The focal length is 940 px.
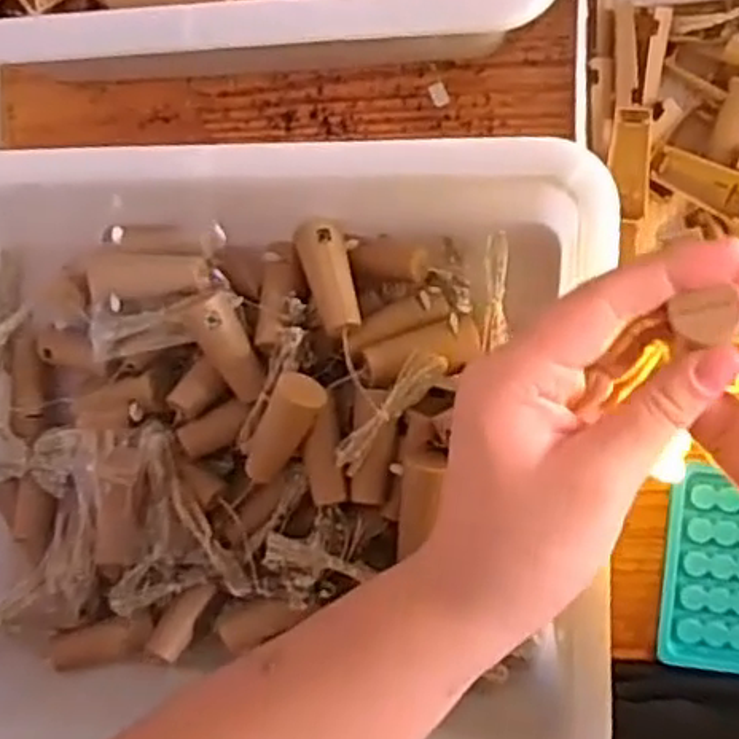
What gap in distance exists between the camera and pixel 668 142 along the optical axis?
43.1cm

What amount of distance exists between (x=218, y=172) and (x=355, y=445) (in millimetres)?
125

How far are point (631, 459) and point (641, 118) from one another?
20.3cm

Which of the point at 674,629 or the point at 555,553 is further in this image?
the point at 674,629

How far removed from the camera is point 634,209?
42.5 cm

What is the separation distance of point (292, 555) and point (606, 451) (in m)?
0.182

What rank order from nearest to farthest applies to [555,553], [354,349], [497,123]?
1. [555,553]
2. [354,349]
3. [497,123]

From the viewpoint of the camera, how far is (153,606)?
45.9 centimetres

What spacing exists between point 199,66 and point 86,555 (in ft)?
0.808

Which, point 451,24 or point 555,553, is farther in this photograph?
point 451,24

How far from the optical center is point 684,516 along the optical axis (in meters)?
0.424

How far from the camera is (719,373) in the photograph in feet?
0.879

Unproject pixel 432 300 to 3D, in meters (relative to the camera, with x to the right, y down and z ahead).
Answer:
(0.028, -0.030, 0.417)

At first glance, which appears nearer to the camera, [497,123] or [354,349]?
[354,349]

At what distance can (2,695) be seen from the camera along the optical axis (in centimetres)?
45.3

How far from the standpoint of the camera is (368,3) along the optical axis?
14.21 inches

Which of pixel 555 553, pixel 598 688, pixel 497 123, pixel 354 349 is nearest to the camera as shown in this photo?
pixel 555 553

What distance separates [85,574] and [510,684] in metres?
0.207

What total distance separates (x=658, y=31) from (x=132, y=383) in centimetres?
28.5

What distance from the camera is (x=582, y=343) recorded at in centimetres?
27.4

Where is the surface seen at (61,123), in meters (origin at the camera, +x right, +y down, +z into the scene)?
(-0.160, -0.128, 0.504)

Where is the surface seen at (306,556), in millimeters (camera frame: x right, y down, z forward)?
(-27, 83, 412)

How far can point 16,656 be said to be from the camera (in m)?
0.466
